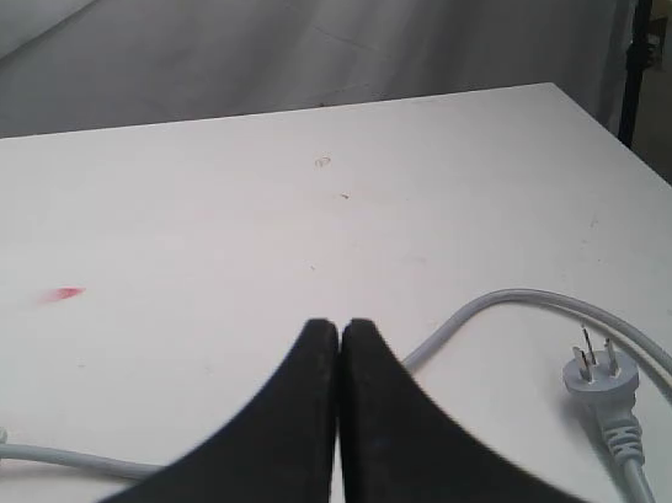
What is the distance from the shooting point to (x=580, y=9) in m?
0.952

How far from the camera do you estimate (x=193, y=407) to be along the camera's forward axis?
1.117 feet

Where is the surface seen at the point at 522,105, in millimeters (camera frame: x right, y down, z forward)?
(197, -155, 637)

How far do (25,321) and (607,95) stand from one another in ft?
3.235

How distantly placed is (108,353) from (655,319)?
33.4 cm

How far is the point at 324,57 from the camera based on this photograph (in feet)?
3.082

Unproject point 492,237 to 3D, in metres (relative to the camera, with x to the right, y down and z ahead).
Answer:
(0.116, -0.010, 0.451)

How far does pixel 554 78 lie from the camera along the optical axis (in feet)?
3.340

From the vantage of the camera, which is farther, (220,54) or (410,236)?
(220,54)

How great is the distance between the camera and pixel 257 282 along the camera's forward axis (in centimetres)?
42.5

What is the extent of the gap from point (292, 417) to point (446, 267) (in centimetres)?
35.7

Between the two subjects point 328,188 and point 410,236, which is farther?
point 328,188

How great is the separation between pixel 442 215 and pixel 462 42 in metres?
0.580

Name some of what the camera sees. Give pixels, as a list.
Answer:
- cord (485, 300)

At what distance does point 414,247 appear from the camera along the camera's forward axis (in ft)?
1.467

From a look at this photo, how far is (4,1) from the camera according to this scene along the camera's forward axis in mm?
843

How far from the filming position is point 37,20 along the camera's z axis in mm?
863

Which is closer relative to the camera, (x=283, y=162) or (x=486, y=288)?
(x=486, y=288)
